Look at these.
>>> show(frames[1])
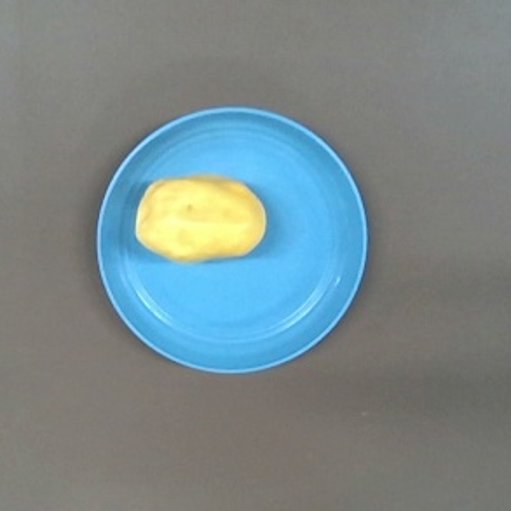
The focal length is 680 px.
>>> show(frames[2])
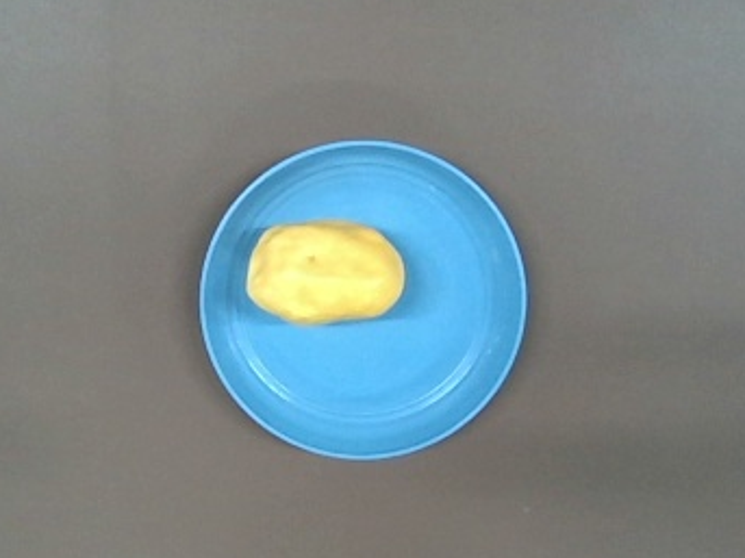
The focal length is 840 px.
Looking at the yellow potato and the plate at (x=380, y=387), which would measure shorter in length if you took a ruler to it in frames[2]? The yellow potato.
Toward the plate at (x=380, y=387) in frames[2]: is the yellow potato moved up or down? Down.
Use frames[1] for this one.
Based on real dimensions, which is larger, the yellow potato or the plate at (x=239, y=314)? The plate.
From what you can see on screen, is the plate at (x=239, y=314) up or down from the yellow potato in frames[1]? Down.
